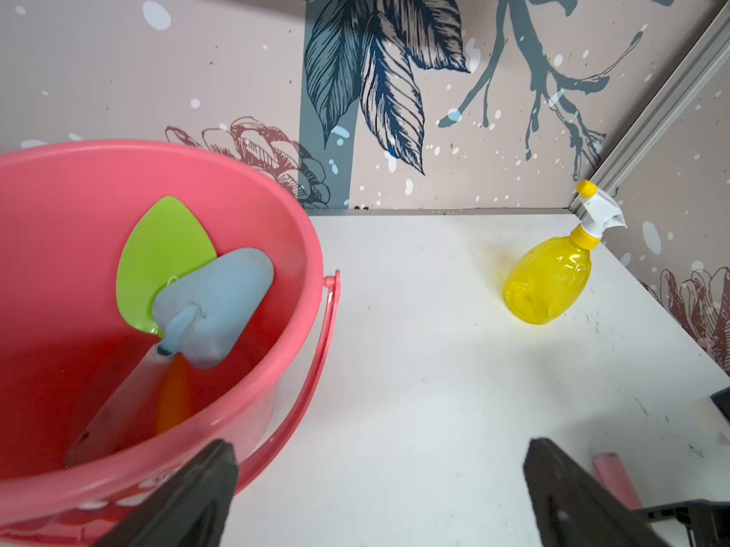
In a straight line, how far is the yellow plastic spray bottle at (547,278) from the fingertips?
38.2 centimetres
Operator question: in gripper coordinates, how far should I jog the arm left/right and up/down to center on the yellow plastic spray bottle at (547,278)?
right: 21.5 centimetres, then down: 10.2 centimetres
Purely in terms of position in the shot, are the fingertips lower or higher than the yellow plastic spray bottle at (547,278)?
lower
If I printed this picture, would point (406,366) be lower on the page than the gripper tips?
no
